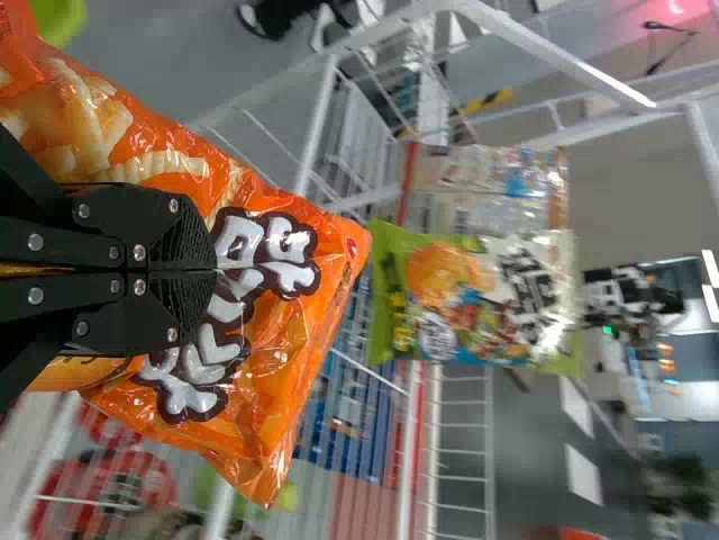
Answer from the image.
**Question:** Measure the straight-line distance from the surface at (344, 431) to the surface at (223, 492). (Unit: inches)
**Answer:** 10.5 in.

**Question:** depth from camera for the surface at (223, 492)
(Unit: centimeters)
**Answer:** 28.8 cm.

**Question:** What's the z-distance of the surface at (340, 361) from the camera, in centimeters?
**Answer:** 53.3 cm.

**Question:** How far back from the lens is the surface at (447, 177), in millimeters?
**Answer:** 584 mm.

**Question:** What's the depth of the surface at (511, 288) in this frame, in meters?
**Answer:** 0.473 m.

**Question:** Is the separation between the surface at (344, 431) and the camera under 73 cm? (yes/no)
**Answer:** Yes.

